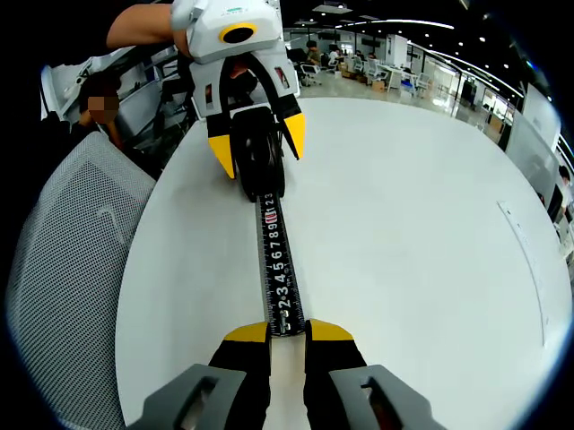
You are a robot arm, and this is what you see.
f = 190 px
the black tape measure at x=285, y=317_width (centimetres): 2
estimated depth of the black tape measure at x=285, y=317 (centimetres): 11
